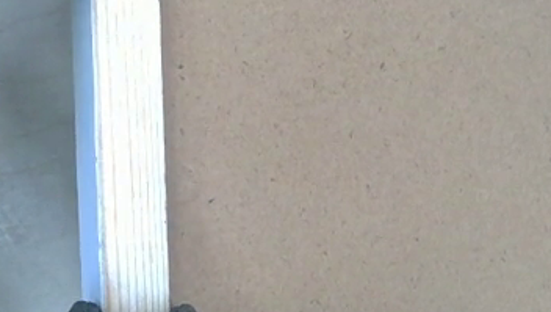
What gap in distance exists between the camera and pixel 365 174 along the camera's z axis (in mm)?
177

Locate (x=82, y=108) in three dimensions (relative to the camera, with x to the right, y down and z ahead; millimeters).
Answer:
(-43, -11, 147)

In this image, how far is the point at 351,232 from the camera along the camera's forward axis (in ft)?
0.574

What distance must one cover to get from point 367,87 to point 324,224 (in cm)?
3.5

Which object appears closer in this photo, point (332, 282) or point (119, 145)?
point (119, 145)

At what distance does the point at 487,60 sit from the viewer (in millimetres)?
191

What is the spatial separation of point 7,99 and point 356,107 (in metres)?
0.187

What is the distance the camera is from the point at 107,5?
145mm

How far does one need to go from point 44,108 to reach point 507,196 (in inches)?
7.79

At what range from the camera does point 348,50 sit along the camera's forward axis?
0.575ft

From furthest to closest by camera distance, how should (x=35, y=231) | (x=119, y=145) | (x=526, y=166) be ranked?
1. (x=35, y=231)
2. (x=526, y=166)
3. (x=119, y=145)

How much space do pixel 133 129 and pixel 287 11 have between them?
0.158 ft

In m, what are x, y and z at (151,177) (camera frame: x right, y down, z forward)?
(-0.027, 0.005, 0.148)

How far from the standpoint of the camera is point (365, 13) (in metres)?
0.177

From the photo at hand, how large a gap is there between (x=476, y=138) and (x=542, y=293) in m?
0.048

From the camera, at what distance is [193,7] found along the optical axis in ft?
0.522

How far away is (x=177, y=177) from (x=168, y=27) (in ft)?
0.111

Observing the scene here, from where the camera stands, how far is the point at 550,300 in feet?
0.655

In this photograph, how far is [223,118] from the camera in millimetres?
162

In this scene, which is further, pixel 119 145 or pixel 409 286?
pixel 409 286

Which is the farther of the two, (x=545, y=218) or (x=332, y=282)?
(x=545, y=218)

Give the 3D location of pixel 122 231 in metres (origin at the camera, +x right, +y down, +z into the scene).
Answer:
(-0.033, 0.016, 0.145)

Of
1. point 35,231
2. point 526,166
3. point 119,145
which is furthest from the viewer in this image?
point 35,231
